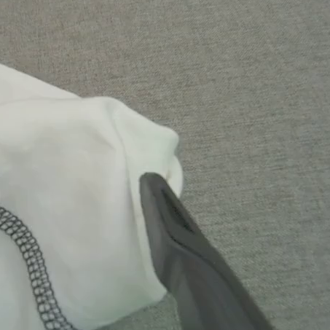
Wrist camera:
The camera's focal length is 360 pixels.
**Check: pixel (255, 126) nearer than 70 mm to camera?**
no

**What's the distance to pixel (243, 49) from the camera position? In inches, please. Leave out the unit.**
7.1

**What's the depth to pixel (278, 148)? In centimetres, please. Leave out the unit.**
16.0

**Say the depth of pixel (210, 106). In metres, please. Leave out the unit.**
0.165

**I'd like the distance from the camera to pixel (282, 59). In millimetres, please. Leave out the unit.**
181

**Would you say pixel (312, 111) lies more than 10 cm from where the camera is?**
yes

